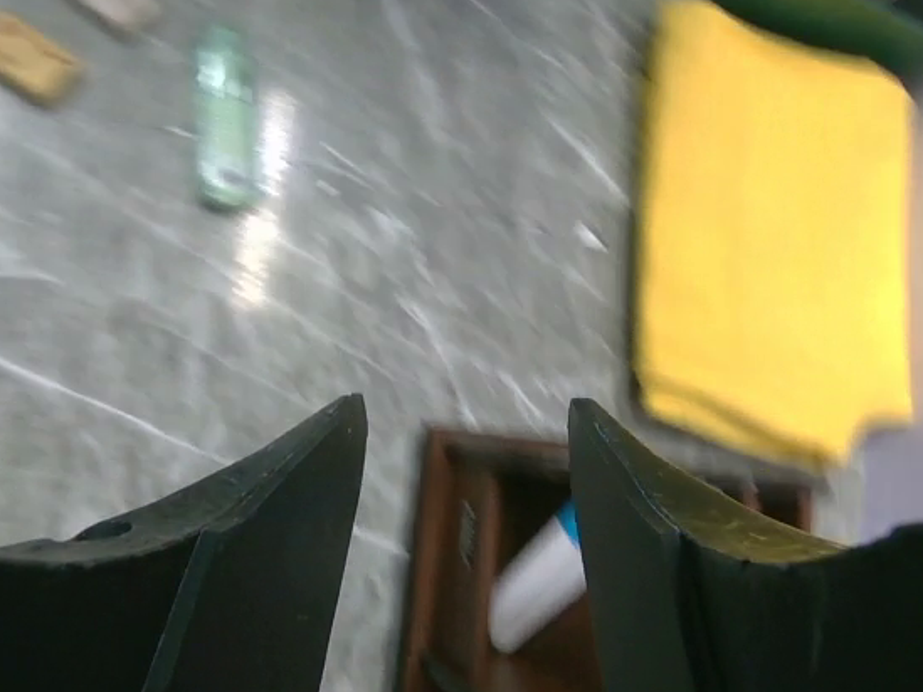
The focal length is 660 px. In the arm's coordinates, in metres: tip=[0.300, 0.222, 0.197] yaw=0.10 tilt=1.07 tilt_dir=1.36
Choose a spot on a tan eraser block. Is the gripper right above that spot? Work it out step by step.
Tan eraser block: at (9, 47)
Where the gripper would land: (285, 409)
Offset right in the picture ~ -0.117 m
Offset up in the picture ~ 0.143 m
Picture right, in the arm's axes = (cos(yaw), sin(yaw)) = (cos(0.10), sin(0.10)) = (0.995, 0.100)
Picture up, in the arm's axes = (-sin(yaw), cos(yaw)) = (-0.100, 0.995)
Move = offset right * picture right + offset up * picture up = -0.117 * (0.995, 0.100) + 0.143 * (-0.100, 0.995) = (-0.131, 0.131) m
Goal = tip + move = (0.300, 0.222) + (-0.131, 0.131) = (0.169, 0.353) m
Distance to move = sqrt((-0.131)**2 + 0.131**2) = 0.185 m
Lined up (within 0.02 m)? 0.185 >= 0.02, so no
